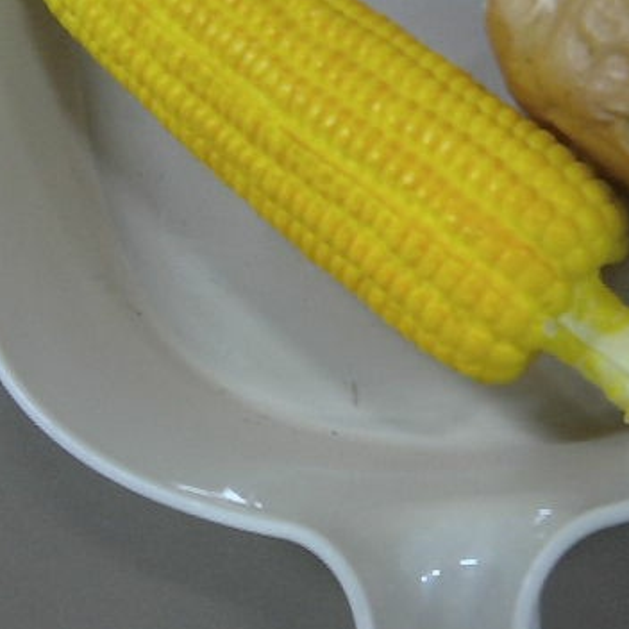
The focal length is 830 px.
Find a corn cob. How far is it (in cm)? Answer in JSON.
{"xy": [404, 177], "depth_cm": 16.3}
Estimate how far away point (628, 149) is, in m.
0.152
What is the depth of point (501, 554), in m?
0.157
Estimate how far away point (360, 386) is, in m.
0.204
